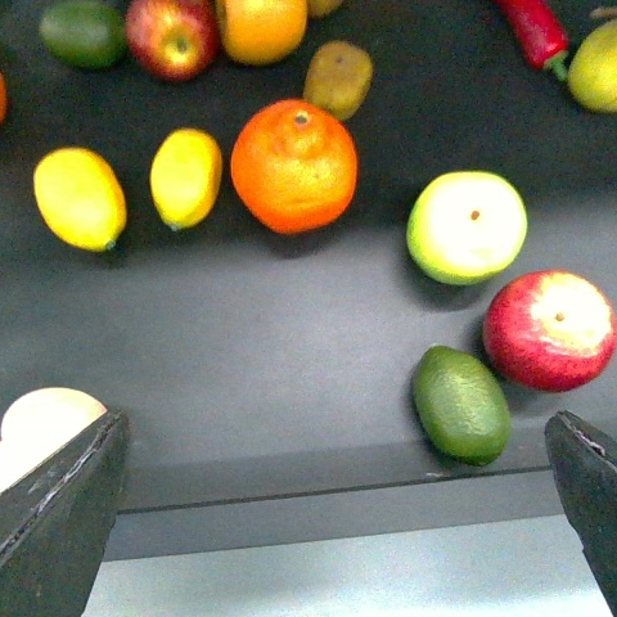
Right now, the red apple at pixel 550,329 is 29cm from the gripper tips.
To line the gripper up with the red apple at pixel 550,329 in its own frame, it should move 16cm right and 11cm down.
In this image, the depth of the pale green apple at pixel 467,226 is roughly 36cm.
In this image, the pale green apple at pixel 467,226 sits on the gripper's right.
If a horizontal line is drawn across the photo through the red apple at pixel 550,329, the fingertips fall below it.
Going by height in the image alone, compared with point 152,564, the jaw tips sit higher.
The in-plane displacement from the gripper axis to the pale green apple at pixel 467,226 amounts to 12cm right and 6cm down.
